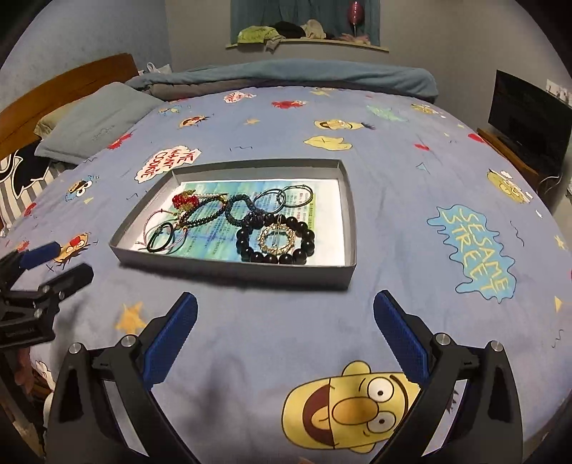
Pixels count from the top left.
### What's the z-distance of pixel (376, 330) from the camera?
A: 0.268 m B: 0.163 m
B

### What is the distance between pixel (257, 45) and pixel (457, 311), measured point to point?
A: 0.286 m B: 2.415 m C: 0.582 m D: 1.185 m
B

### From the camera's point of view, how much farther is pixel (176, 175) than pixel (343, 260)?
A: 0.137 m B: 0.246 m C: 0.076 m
A

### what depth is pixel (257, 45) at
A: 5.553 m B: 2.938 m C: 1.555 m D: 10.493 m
C

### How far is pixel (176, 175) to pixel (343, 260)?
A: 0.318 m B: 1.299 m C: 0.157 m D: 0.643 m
A

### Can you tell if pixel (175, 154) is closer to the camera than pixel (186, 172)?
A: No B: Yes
A

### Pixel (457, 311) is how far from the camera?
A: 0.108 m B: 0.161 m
B

